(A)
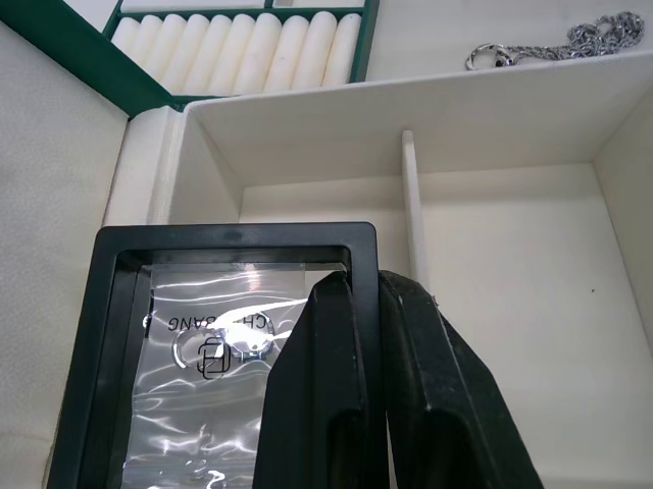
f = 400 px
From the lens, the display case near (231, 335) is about 0.10 m away.
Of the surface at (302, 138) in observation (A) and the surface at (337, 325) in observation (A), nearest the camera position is the surface at (337, 325) in observation (A).
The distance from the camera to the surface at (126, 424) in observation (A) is 0.09 m.
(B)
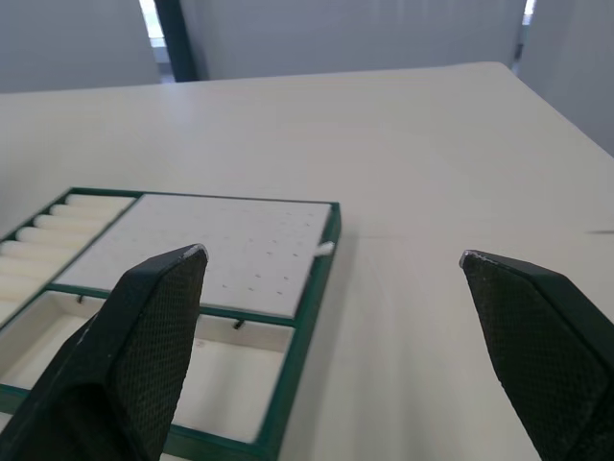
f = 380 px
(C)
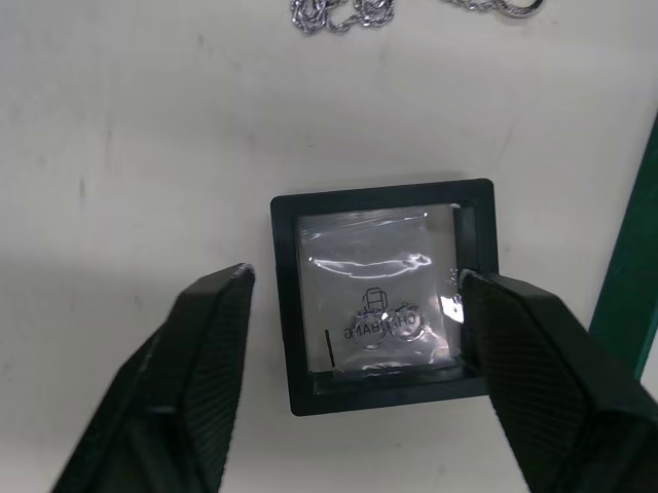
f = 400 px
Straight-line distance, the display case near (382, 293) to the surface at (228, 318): 0.06 m.
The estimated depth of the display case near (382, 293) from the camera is 0.12 m.
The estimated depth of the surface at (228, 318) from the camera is 0.08 m.
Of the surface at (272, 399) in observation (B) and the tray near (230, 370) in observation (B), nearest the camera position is the surface at (272, 399) in observation (B).
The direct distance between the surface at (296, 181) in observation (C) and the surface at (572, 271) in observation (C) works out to 0.10 m.
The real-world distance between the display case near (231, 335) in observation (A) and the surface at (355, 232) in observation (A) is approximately 0.04 m.
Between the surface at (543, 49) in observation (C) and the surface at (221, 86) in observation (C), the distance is 0.11 m.
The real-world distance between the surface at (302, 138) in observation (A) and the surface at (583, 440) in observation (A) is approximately 0.14 m.
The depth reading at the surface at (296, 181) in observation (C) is 0.13 m.
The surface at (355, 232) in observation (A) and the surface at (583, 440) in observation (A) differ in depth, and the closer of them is the surface at (355, 232) in observation (A).
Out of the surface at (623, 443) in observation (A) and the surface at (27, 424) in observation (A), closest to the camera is the surface at (27, 424) in observation (A).
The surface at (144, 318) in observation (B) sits 0.06 m from the camera.
